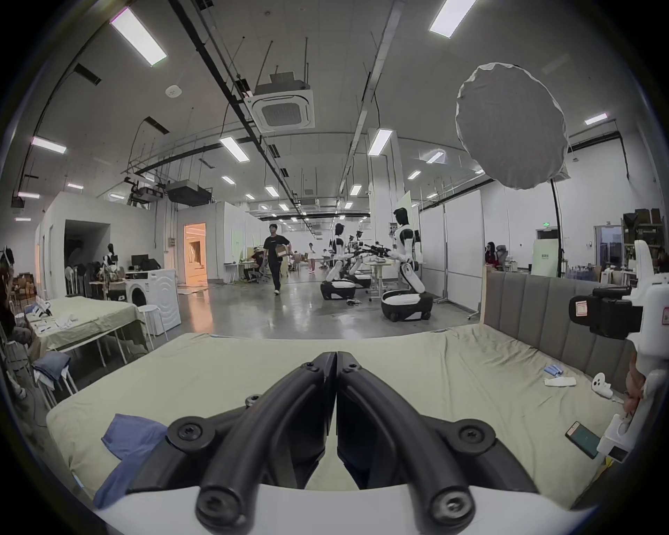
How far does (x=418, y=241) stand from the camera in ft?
8.556

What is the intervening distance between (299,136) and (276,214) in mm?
3585

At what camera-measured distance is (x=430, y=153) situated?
6.645m

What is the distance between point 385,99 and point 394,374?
623.6 cm

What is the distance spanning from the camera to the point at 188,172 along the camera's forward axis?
6.038 meters

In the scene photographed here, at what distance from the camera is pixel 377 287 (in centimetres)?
527.5

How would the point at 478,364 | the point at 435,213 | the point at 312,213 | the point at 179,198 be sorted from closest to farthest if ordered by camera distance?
1. the point at 478,364
2. the point at 435,213
3. the point at 179,198
4. the point at 312,213

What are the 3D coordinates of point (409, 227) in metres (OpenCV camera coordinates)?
(1.024, -0.567, 2.559)

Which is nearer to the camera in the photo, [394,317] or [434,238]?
[394,317]

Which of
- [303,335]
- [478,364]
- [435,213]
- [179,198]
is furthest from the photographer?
[179,198]

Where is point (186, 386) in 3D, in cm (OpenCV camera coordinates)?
(-56.8, 45.0, 52.5)

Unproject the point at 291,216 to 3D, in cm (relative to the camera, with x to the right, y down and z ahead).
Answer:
(-191.7, -228.0, 834.1)

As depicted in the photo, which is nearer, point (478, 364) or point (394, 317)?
point (478, 364)

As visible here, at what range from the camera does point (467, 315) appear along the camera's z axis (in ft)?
8.081

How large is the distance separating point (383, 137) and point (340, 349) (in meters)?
4.337

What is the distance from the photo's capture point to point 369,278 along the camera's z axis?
17.292 ft

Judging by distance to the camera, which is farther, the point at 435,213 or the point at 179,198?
the point at 179,198

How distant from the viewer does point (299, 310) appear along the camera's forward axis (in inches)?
137.60

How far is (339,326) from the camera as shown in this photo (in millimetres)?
2591

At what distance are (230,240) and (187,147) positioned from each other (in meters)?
3.975

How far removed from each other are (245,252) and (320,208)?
12.993 feet

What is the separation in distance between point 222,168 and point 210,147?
4616mm

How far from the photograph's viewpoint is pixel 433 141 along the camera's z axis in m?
6.082
